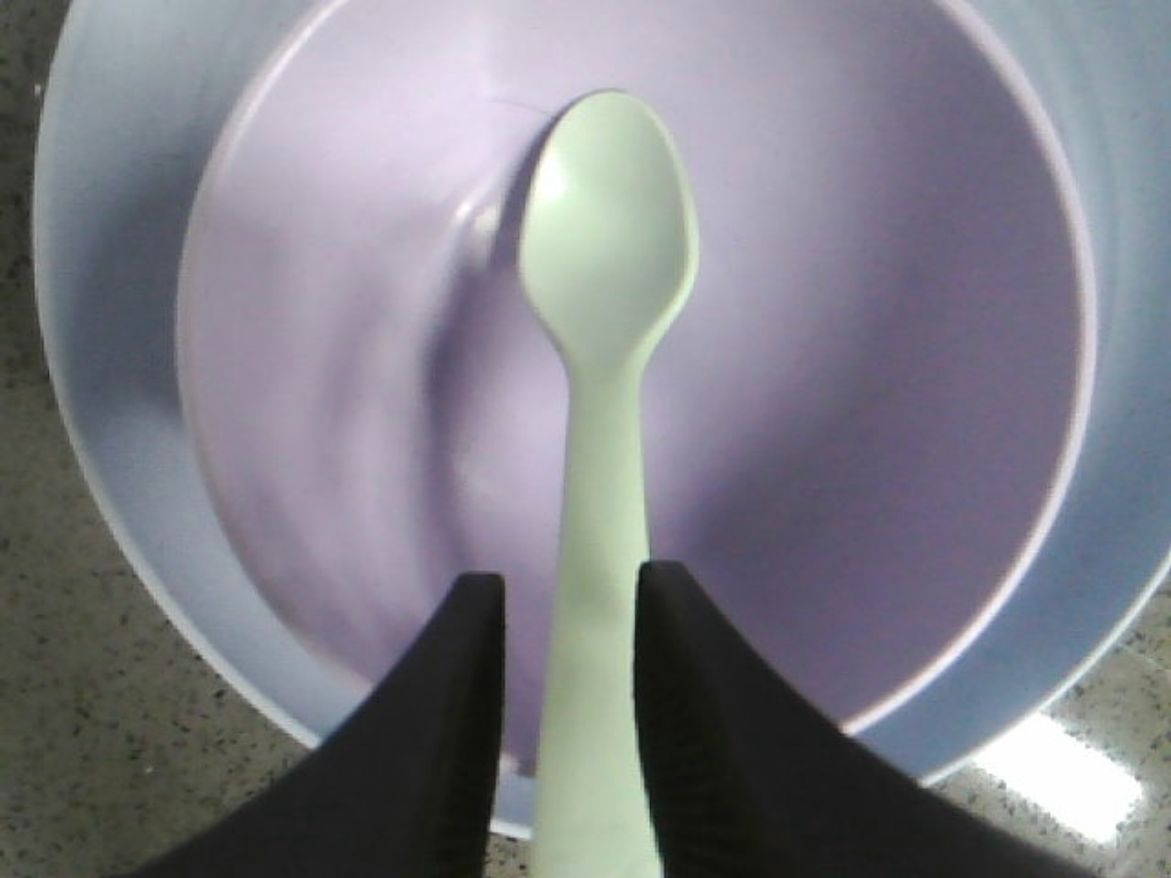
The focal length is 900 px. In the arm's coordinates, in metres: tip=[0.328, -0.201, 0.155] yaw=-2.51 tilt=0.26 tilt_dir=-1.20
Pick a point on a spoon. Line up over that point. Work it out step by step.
Spoon: at (608, 229)
Spot straight below the gripper: (563, 579)
Error right in the image ≈ 0.010 m
Error up in the image ≈ 0.054 m
Image right, in the arm's axes = (cos(yaw), sin(yaw)) = (cos(-2.51), sin(-2.51)) = (-0.807, -0.590)
Image up, in the arm's axes = (-sin(yaw), cos(yaw)) = (0.590, -0.807)
Move = error right × image right + error up × image up = 0.010 × (-0.807, -0.590) + 0.054 × (0.590, -0.807) = (0.024, -0.049) m
Goal = tip + move = (0.328, -0.201) + (0.024, -0.049) = (0.352, -0.250) m
Length of the move = √(0.024² + (-0.049)²) = 0.055 m
Lined up to begin with (within 0.02 m)? 0.055 ≥ 0.02, so no
